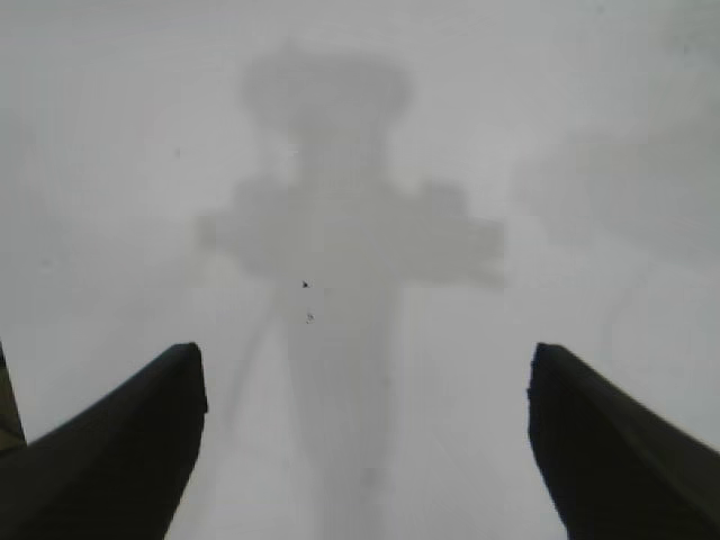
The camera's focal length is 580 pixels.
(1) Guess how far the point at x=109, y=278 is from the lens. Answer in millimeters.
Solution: 399 mm
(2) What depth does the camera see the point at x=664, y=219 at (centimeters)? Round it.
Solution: 33 cm
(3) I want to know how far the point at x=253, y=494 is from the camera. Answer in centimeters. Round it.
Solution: 41 cm
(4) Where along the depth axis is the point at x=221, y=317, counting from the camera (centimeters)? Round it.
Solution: 39 cm
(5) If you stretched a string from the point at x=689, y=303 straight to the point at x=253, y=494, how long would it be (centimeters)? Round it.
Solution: 31 cm
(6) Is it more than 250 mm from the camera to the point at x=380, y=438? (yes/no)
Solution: yes
